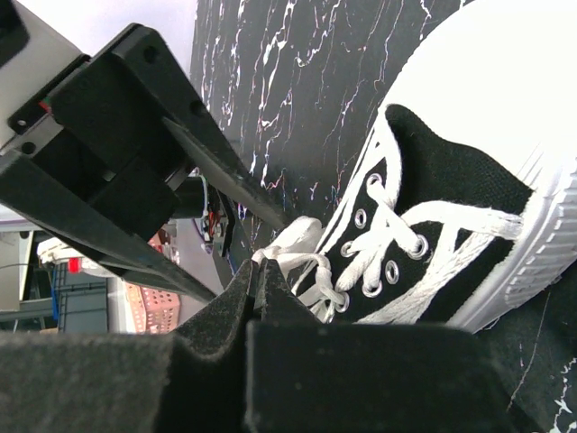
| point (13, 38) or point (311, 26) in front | Point (13, 38) |
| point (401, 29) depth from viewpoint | 20.8 cm |
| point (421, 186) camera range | 14.5 cm |
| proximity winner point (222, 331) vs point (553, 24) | Point (222, 331) |
